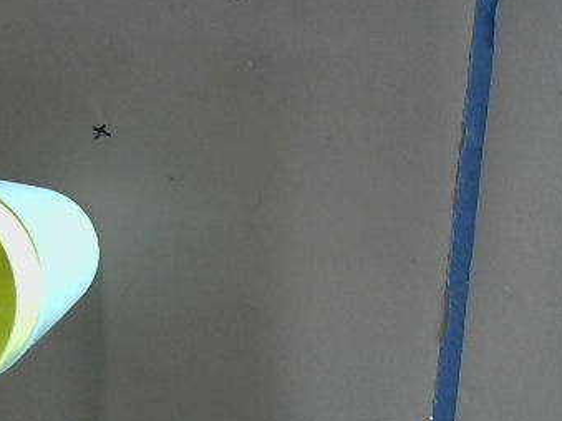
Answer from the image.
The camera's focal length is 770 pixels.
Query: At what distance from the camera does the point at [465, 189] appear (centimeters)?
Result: 33.6 cm
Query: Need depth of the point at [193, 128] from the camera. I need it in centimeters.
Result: 34.7 cm
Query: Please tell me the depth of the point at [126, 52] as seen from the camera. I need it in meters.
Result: 0.348 m
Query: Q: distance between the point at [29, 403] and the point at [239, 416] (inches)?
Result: 3.8 in
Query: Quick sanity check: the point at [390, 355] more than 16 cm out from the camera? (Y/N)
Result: Y
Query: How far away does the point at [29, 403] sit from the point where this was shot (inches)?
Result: 14.4 in
